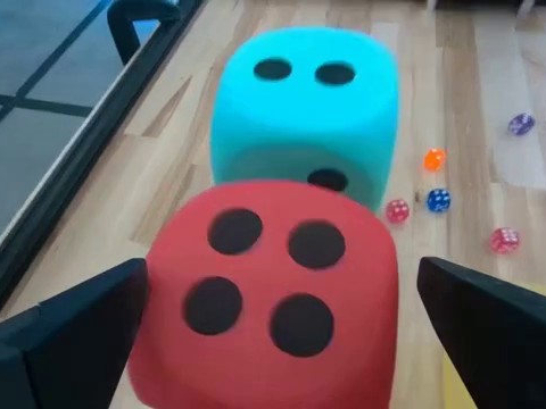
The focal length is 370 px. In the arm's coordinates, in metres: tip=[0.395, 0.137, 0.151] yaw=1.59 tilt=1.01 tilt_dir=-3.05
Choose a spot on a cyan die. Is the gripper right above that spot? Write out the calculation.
Cyan die: at (306, 102)
Going straight down, the gripper lands at: (288, 271)
Gap right in the image ≈ 0.012 m
Gap up in the image ≈ 0.074 m
Image right, in the arm's axes = (cos(yaw), sin(yaw)) = (cos(1.59), sin(1.59)) = (-0.019, 1.000)
Image up, in the arm's axes = (-sin(yaw), cos(yaw)) = (-1.000, -0.019)
Move = gap right · image right + gap up · image up = 0.012 · (-0.019, 1.000) + 0.074 · (-1.000, -0.019) = (-0.074, 0.011) m
New position = tip + move = (0.395, 0.137) + (-0.074, 0.011) = (0.321, 0.148) m
Distance to move = √((-0.074)² + 0.011²) = 0.075 m
Lined up (within 0.02 m)? 0.075 ≥ 0.02, so no
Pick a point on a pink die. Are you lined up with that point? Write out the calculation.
Pink die: at (504, 238)
Going straight down, the gripper lands at: (288, 271)
Gap right in the image ≈ 0.158 m
Gap up in the image ≈ 0.095 m
Image right, in the arm's axes = (cos(yaw), sin(yaw)) = (cos(1.59), sin(1.59)) = (-0.019, 1.000)
Image up, in the arm's axes = (-sin(yaw), cos(yaw)) = (-1.000, -0.019)
Move = gap right · image right + gap up · image up = 0.158 · (-0.019, 1.000) + 0.095 · (-1.000, -0.019) = (-0.098, 0.156) m
New position = tip + move = (0.395, 0.137) + (-0.098, 0.156) = (0.297, 0.293) m
Distance to move = √((-0.098)² + 0.156²) = 0.184 m
Lined up (within 0.02 m)? 0.184 ≥ 0.02, so no
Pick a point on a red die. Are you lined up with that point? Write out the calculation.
Red die: at (266, 335)
Going straight down, the gripper lands at: (288, 271)
Gap right in the image ≈ -0.007 m
Gap up in the image ≈ -0.019 m
Image right, in the arm's axes = (cos(yaw), sin(yaw)) = (cos(1.59), sin(1.59)) = (-0.019, 1.000)
Image up, in the arm's axes = (-sin(yaw), cos(yaw)) = (-1.000, -0.019)
Move = gap right · image right + gap up · image up = -0.007 · (-0.019, 1.000) + (-0.019) · (-1.000, -0.019) = (0.019, -0.007) m
New position = tip + move = (0.395, 0.137) + (0.019, -0.007) = (0.414, 0.130) m
Distance to move = √(0.019² + (-0.007)²) = 0.02025 m
Lined up (within 0.02 m)? 0.02025 ≥ 0.02, so no
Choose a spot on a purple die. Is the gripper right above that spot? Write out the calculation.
Purple die: at (521, 124)
Going straight down, the gripper lands at: (288, 271)
Gap right in the image ≈ 0.217 m
Gap up in the image ≈ 0.211 m
Image right, in the arm's axes = (cos(yaw), sin(yaw)) = (cos(1.59), sin(1.59)) = (-0.019, 1.000)
Image up, in the arm's axes = (-sin(yaw), cos(yaw)) = (-1.000, -0.019)
Move = gap right · image right + gap up · image up = 0.217 · (-0.019, 1.000) + 0.211 · (-1.000, -0.019) = (-0.215, 0.213) m
New position = tip + move = (0.395, 0.137) + (-0.215, 0.213) = (0.180, 0.350) m
Distance to move = √((-0.215)² + 0.213²) = 0.303 m
Lined up (within 0.02 m)? 0.303 ≥ 0.02, so no
